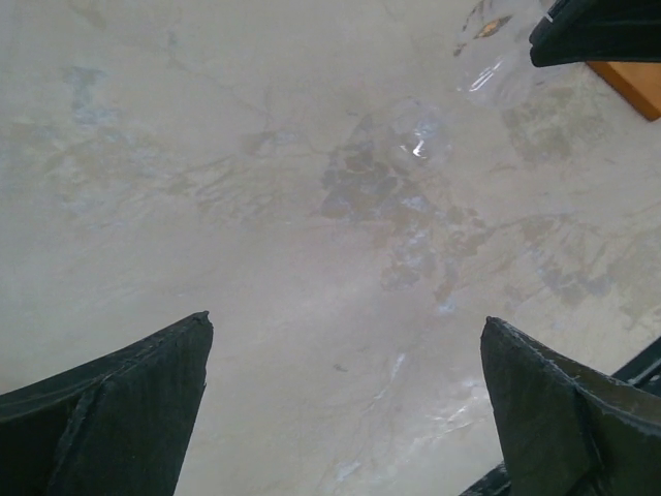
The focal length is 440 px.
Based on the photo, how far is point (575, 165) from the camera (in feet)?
1.535

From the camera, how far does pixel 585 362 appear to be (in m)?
0.411

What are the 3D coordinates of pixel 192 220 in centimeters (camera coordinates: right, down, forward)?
(-11.2, -2.2, 37.4)

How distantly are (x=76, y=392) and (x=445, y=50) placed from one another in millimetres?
487

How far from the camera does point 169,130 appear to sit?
0.390 m

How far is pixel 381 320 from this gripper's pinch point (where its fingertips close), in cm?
24.1

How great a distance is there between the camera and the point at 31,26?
39.1cm

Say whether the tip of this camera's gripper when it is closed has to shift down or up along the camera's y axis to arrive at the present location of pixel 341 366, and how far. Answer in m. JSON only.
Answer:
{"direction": "down", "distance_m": 0.072}

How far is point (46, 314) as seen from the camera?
0.337 meters

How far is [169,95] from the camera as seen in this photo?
39.9 cm

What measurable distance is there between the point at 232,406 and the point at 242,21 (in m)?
0.348

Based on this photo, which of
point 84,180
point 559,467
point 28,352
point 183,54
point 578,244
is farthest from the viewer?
point 578,244

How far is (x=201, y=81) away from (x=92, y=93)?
0.289ft

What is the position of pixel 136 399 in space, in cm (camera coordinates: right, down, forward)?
(-4.3, 3.3, 10.1)

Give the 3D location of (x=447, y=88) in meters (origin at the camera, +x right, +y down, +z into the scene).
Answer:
(0.124, -0.169, 0.460)

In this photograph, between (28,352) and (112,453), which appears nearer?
(112,453)

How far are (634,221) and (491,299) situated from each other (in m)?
0.212

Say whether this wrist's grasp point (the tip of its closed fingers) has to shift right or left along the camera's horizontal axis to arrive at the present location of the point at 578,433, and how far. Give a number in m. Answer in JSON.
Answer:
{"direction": "right", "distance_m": 0.040}

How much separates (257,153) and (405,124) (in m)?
0.149

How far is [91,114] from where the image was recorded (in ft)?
1.251

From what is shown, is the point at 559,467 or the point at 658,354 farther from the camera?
the point at 658,354

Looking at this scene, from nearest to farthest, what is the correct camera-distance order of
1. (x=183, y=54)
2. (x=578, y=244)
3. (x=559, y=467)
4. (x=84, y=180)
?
(x=559, y=467) < (x=84, y=180) < (x=183, y=54) < (x=578, y=244)

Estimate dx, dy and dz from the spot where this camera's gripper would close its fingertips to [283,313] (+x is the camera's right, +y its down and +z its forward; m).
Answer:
(-0.043, 0.028, 0.221)

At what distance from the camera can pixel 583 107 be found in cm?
49.2

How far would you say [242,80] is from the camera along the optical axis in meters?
0.415

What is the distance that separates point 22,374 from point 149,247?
0.120m

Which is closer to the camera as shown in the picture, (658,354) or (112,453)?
(112,453)
